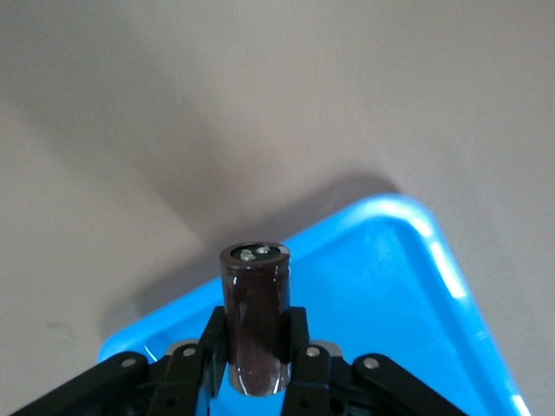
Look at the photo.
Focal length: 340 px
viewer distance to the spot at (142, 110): 22.0 cm
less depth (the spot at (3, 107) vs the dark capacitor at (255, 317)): the dark capacitor at (255, 317)
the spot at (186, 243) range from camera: 24.7 cm
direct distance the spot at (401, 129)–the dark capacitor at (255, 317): 15.7 cm
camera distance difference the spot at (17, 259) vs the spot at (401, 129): 3.6 cm
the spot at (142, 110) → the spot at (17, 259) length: 15.5 cm
